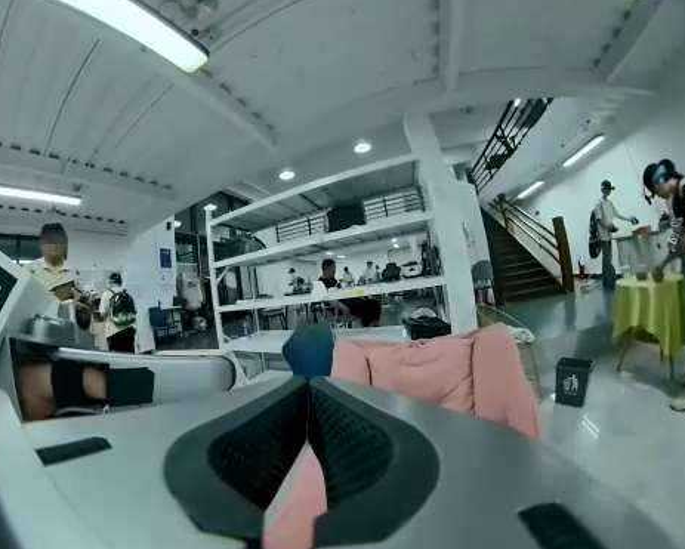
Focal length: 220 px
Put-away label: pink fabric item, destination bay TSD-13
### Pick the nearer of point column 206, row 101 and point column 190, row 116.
Point column 206, row 101

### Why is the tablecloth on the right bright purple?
It isn't purple; it's yellow-green.

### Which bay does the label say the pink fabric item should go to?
Bay TSD-13

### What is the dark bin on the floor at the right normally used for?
Holding trash

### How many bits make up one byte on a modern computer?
Eight bits

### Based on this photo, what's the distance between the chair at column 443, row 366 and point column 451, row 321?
Roughly 3.6 feet

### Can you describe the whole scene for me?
This is a large indoor space with a white ceiling, bright lights and a staircase on the right. A white shelving unit stands in the middle, with several people standing or sitting around the room. Close to the camera are dark gripper jaws and a pink piece of fabric.

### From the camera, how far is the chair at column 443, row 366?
Roughly 2.3 feet

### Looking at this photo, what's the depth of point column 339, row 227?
Roughly 5.2 feet

